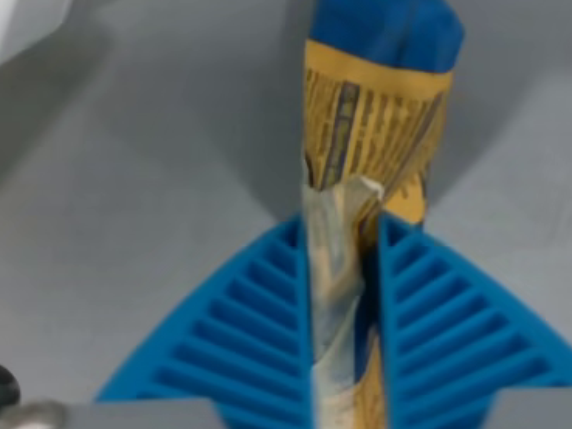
Point (478,192) is at a depth of 8.2 in.
From where the picture was taken, point (555,233) is about 8.4 in away.
In camera coordinates, point (298,222) has a depth of 7.0 in.
In this image, the depth of point (75,36) is roughly 7.8 in.
